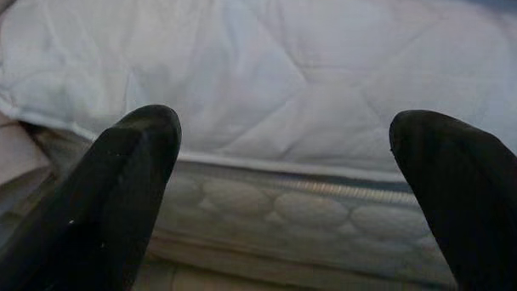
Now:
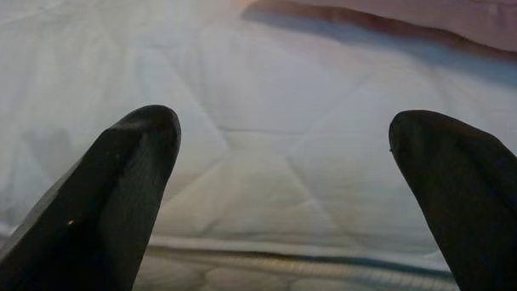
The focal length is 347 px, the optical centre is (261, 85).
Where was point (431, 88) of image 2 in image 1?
[495, 30]
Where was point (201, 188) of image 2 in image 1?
[282, 116]
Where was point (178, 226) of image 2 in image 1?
[258, 151]
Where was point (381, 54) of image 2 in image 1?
[447, 2]
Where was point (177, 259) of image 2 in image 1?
[253, 183]
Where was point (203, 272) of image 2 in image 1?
[274, 197]
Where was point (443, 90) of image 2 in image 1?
[507, 32]
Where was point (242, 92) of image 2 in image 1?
[319, 35]
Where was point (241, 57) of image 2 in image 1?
[316, 5]
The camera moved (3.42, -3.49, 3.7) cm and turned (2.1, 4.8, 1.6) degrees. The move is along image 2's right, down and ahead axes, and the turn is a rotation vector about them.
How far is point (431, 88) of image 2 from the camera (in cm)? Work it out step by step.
Match in image 1: (495, 30)
Lens distortion: small
Corrected for the turn = (495, 30) rotated by (-2.1, -4.8, -1.6) degrees = (452, 40)
Parallax in y = 40 - 88 = -48 px
Pixels from centre = 40 - 85 = -45 px
Depth = (focal length * move down - pixels from centre * move ahead) / parallax = (347 * (-3.49) - (-45) * 3.7) / (-48) = (-1211.03 - (-166.5)) / (-48) = -1044.53 / (-48) = 21.8 cm
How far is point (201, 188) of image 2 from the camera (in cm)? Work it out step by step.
Match in image 1: (282, 116)
Lens distortion: small
Corrected for the turn = (282, 116) rotated by (-2.1, -4.8, -1.6) degrees = (254, 129)
Parallax in y = 129 - 188 = -59 px
Pixels from centre = 129 - 85 = 44 px
Depth = (focal length * move down - pixels from centre * move ahead) / parallax = (347 * (-3.49) - 44 * 3.7) / (-59) = (-1211.03 - 162.8) / (-59) = -1373.83 / (-59) = 23.3 cm
